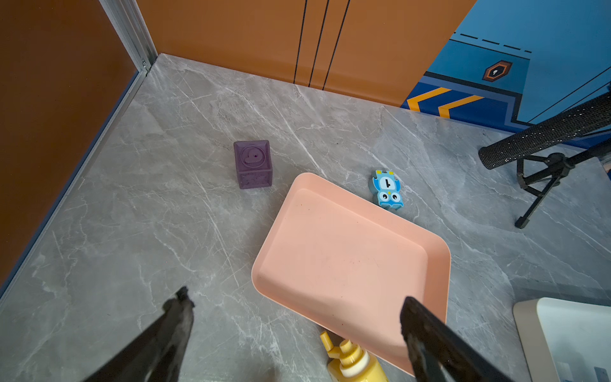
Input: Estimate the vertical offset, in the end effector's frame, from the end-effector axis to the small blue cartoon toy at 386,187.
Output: 3.4 in down
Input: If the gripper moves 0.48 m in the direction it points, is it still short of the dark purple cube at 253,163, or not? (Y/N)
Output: N
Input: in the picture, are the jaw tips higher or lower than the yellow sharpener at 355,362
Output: higher
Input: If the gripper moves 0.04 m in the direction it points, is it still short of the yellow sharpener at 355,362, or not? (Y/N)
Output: Y
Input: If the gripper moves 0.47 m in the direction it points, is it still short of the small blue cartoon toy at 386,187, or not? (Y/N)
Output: N
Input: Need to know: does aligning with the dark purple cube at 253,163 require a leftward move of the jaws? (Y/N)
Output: Y
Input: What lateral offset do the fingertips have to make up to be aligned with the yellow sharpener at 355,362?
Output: 2.3 in to the right
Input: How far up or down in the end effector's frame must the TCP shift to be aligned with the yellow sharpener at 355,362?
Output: 6.5 in down
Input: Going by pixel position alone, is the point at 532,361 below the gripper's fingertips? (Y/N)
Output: Y
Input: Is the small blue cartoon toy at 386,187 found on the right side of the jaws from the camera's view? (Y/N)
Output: Y
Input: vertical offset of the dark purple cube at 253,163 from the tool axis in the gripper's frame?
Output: 1.2 in down
